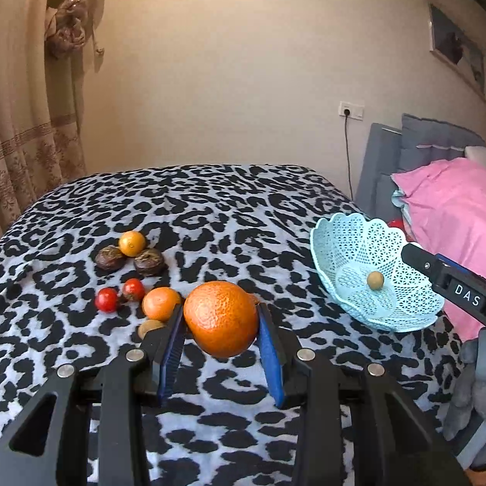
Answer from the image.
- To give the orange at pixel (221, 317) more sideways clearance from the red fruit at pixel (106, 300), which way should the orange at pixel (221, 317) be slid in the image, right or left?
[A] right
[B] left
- [A] right
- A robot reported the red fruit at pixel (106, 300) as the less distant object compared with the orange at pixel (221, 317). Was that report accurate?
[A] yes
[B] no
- [B] no
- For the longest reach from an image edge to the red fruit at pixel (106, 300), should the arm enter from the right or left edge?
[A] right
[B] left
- [A] right
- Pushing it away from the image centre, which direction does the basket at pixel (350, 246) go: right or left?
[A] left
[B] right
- [B] right
